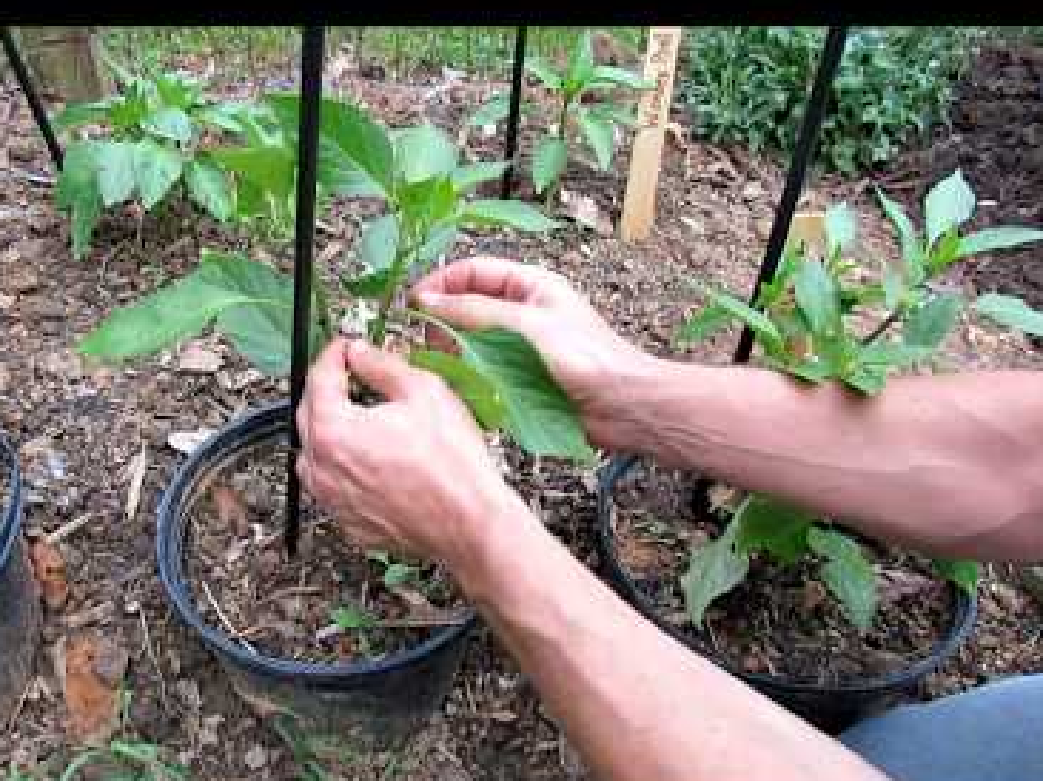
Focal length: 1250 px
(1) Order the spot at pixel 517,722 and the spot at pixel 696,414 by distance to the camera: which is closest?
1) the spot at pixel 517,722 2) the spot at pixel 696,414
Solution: 2) the spot at pixel 696,414
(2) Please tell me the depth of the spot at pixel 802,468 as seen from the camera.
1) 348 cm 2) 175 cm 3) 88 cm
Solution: 3) 88 cm
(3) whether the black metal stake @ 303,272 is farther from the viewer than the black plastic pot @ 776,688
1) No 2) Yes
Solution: 1) No
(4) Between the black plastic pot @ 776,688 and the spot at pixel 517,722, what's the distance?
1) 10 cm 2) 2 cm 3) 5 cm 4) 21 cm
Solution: 4) 21 cm
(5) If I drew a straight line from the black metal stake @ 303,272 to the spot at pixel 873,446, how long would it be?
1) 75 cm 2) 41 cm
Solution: 2) 41 cm
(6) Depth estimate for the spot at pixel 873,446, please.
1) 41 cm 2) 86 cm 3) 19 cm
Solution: 2) 86 cm
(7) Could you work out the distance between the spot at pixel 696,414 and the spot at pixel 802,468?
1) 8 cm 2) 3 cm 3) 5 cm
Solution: 1) 8 cm
